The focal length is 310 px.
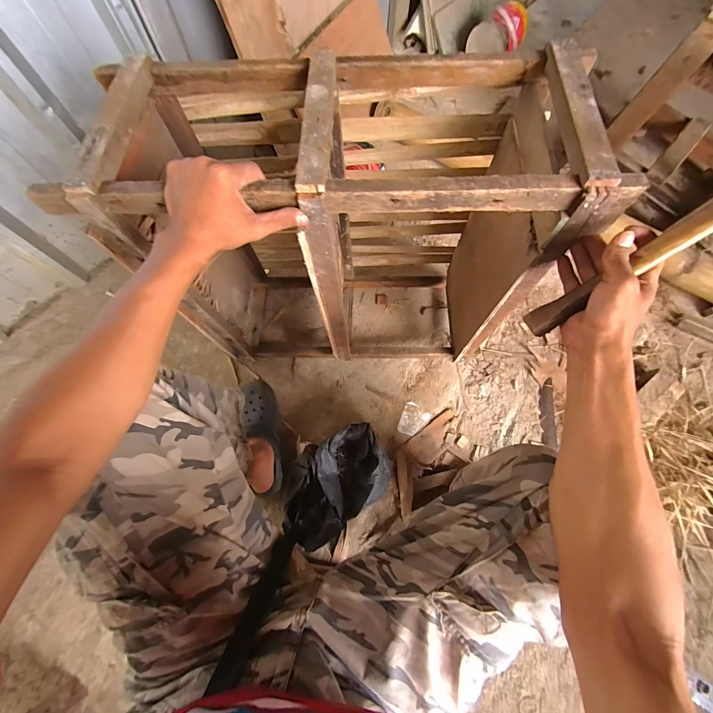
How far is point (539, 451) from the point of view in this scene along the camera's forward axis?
0.364 metres

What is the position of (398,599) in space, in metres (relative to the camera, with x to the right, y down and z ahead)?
(0.048, 0.277, 0.352)

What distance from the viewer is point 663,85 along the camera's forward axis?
73.0cm

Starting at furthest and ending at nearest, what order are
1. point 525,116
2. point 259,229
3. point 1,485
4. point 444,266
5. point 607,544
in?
point 444,266 > point 525,116 > point 259,229 > point 607,544 > point 1,485

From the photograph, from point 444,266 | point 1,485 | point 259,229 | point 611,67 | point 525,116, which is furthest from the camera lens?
point 611,67

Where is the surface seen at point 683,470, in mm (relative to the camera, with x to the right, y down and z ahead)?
(777, 270, 732)

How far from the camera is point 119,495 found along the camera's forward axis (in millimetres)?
306

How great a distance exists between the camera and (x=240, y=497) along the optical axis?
1.410 feet

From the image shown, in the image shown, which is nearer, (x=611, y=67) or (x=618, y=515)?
(x=618, y=515)

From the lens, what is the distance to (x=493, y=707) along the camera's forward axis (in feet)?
2.086

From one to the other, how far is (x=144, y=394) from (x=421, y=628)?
377mm

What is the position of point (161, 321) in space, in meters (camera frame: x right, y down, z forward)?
(-0.195, -0.035, 0.309)

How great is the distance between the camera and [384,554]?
1.302 feet

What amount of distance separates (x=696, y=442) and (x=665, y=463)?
0.106 meters

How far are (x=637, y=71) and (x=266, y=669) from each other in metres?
2.088

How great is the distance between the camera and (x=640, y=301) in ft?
0.989

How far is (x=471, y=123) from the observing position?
0.512m

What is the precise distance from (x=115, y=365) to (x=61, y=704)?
0.775 metres

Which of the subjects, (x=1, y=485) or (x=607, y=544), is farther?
(x=607, y=544)

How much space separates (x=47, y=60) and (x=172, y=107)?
47.3cm

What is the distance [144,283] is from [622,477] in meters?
0.477

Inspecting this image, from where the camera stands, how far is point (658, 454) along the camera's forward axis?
756 mm

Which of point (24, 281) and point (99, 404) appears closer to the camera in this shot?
point (99, 404)
